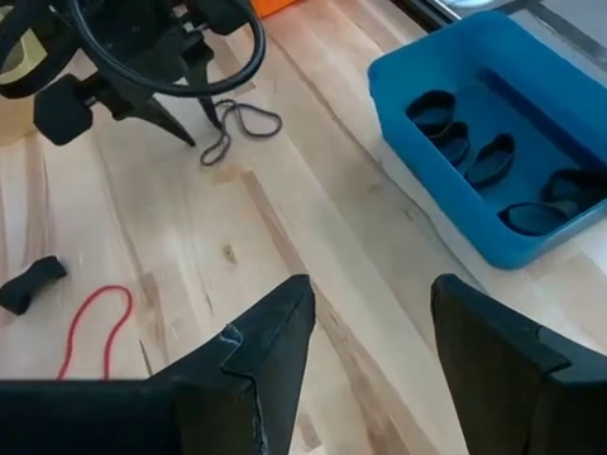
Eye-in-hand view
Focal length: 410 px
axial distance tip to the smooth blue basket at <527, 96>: 26.1 cm
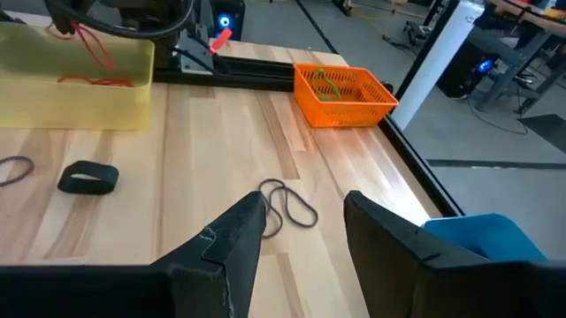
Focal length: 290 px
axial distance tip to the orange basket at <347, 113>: 34.4 cm
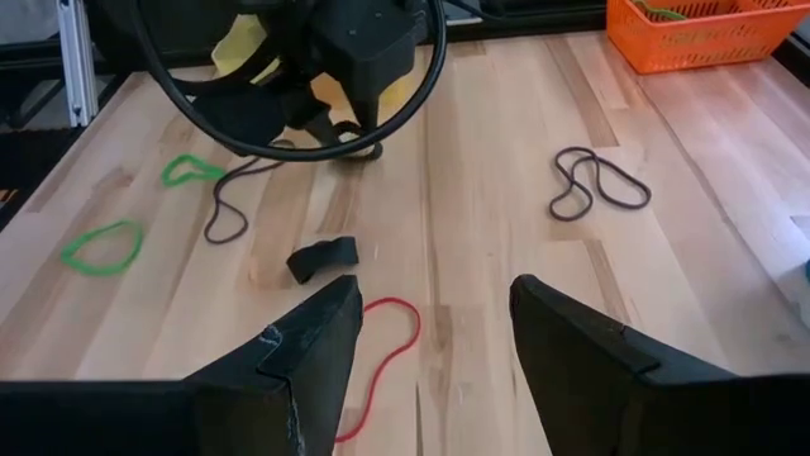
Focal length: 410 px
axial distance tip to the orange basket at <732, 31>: 31.3 cm
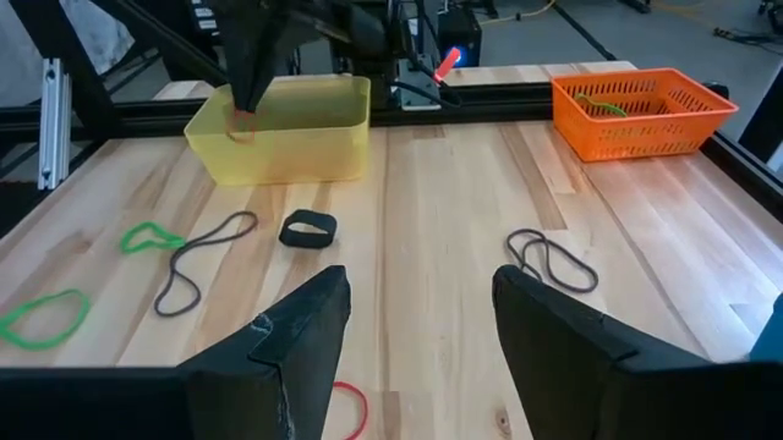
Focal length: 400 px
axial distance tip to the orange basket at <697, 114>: 30.4 cm
